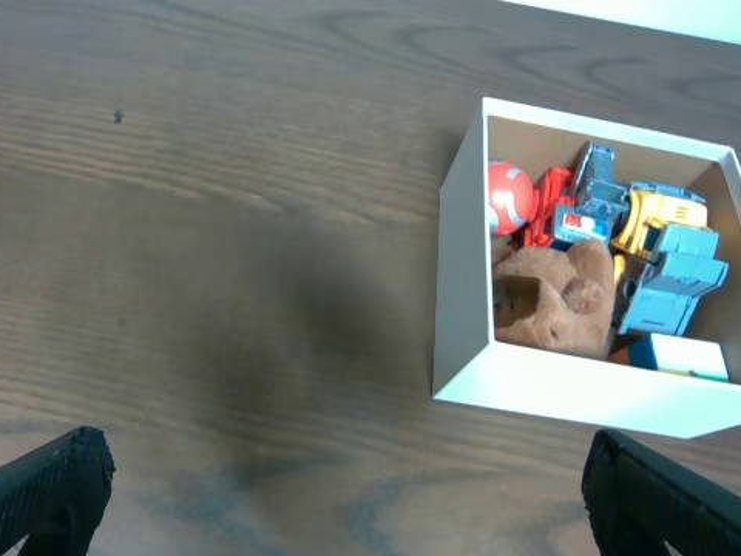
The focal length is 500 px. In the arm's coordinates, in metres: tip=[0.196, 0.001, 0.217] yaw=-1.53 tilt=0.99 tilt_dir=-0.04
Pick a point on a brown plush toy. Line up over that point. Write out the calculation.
Brown plush toy: pixel (554, 284)
Where the gripper would land: (283, 530)
Offset right in the image ≈ 0.150 m
Offset up in the image ≈ 0.131 m
Image right, in the arm's axes = (cos(yaw), sin(yaw)) = (cos(-1.53), sin(-1.53)) = (0.041, -0.999)
Image up, in the arm's axes = (-sin(yaw), cos(yaw)) = (0.999, 0.041)
Move = offset right × image right + offset up × image up = 0.150 × (0.041, -0.999) + 0.131 × (0.999, 0.041) = (0.137, -0.144) m
Goal = tip + move = (0.196, 0.001) + (0.137, -0.144) = (0.333, -0.143) m
Length of the move = √(0.137² + (-0.144)²) = 0.199 m
Already lined up (within 0.02 m)? 0.199 ≥ 0.02, so no
